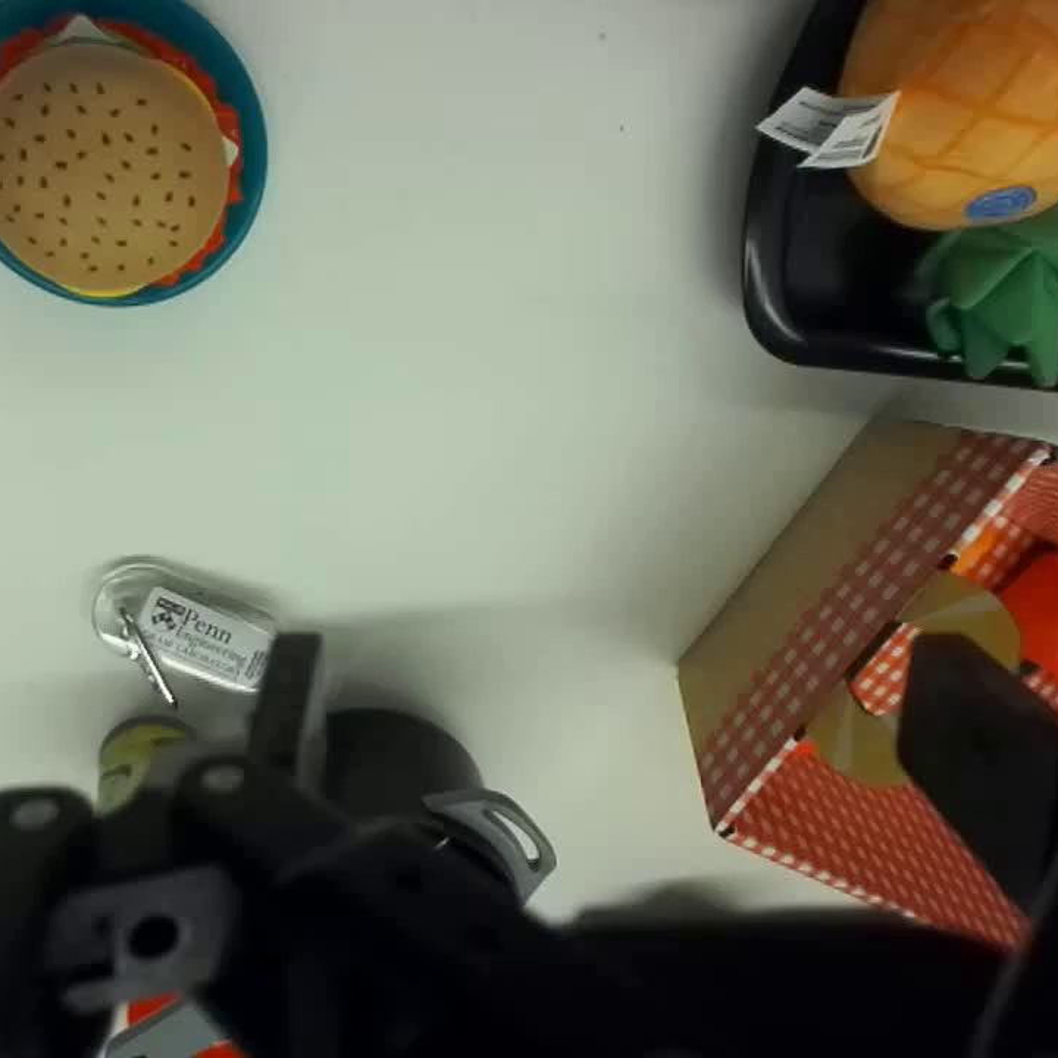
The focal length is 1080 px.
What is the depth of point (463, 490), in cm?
43.4
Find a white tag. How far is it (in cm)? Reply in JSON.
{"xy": [830, 127], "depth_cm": 30.1}
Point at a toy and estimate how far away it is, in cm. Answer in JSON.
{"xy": [1001, 68], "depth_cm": 30.1}
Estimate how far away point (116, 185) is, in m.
0.289
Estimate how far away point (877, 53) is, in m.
0.329
